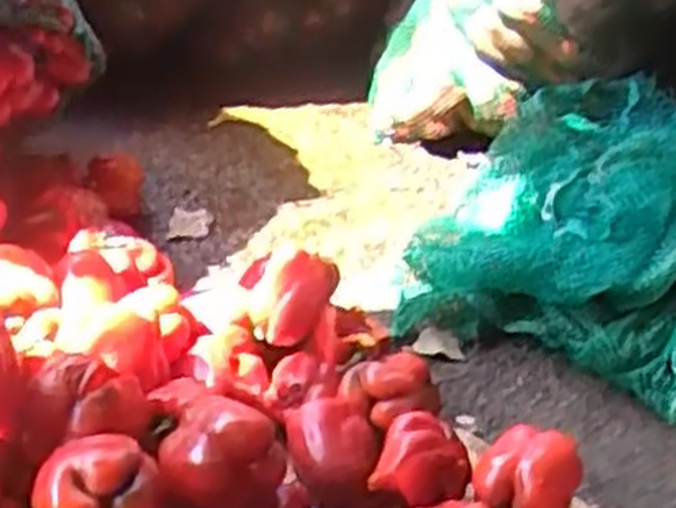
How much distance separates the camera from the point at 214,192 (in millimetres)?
1560

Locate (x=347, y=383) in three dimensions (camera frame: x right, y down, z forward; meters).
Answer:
(0.010, 0.133, 1.100)

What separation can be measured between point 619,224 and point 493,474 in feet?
1.359

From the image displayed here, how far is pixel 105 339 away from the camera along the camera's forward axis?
1000 mm

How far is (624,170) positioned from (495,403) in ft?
1.094

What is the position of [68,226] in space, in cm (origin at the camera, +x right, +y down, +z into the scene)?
(-34.0, -3.4, 134.8)

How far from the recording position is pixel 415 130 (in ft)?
5.416

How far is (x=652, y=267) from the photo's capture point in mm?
1237

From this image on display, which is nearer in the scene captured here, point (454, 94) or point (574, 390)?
point (574, 390)

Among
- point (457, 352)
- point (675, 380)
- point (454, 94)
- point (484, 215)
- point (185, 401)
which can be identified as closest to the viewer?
point (185, 401)

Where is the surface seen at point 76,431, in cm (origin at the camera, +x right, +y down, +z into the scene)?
(-23.0, 15.6, 94.0)

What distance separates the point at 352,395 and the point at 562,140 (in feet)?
1.815

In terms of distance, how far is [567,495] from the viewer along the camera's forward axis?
3.367ft

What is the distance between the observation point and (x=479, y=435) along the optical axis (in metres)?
1.144

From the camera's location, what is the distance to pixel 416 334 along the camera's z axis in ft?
4.247

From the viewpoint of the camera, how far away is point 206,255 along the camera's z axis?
1.438m

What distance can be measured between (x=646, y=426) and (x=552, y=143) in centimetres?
43.8

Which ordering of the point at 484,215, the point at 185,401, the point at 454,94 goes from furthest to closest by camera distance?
the point at 454,94 → the point at 484,215 → the point at 185,401

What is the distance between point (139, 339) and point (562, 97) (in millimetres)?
740

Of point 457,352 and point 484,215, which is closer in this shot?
point 457,352

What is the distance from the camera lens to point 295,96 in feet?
6.654

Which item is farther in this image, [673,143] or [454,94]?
[454,94]

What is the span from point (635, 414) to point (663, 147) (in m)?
0.325
